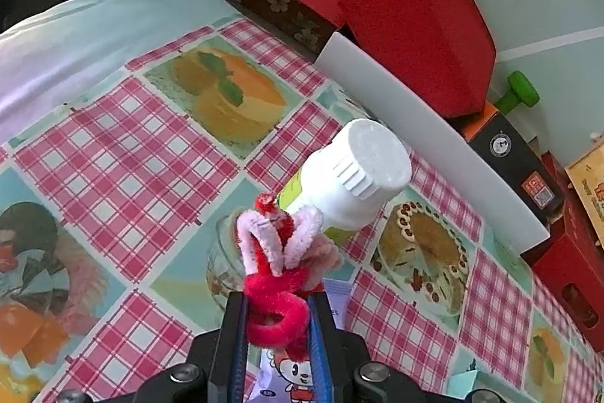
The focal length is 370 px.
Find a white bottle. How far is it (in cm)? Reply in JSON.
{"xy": [350, 179], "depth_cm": 19.8}
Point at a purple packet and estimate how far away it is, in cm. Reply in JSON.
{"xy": [282, 394], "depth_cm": 19.7}
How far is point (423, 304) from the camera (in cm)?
29.2
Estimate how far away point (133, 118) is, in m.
0.259
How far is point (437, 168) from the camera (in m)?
0.432
